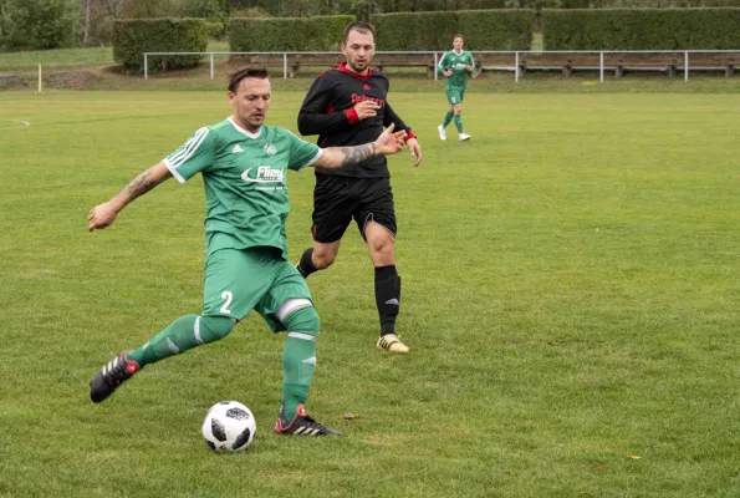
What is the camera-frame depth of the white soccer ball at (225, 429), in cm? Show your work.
Edge pixels: (201, 427), (256, 427)
Real span across the line of sight ≈ 27.8 cm
Span in pixels = 256 - 201 = 55 px
Focal length ≈ 1160 px
Depth = focal length × real span / span in pixels = 1160 × 27.8 / 55 = 586.3 cm
